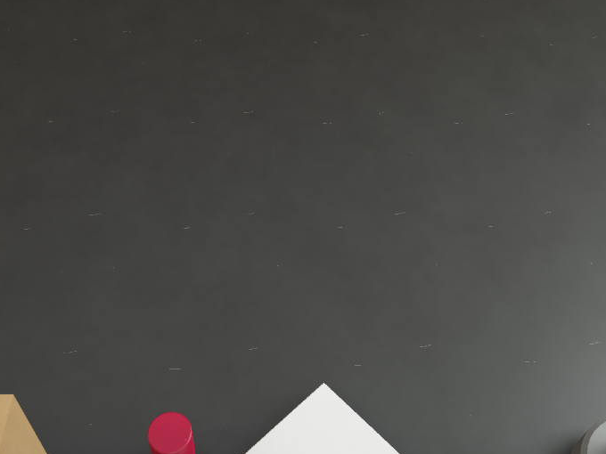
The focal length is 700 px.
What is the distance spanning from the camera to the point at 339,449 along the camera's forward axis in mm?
584

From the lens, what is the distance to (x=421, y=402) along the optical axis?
2.093 ft

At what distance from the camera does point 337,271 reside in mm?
725

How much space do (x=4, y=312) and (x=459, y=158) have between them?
1.754 feet

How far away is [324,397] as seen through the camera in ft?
2.011

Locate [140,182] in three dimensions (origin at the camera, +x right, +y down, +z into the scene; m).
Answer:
(-0.184, -0.050, 0.787)

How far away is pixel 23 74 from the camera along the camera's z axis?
0.894 m

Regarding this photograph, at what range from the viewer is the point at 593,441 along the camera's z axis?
0.587 metres

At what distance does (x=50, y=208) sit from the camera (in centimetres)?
75.5

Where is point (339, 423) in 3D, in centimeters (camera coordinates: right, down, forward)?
(3.1, 16.7, 59.9)

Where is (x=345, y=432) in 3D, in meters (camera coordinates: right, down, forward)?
(0.036, 0.174, 0.594)

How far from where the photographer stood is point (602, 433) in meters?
0.593

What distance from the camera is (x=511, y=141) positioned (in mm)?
867
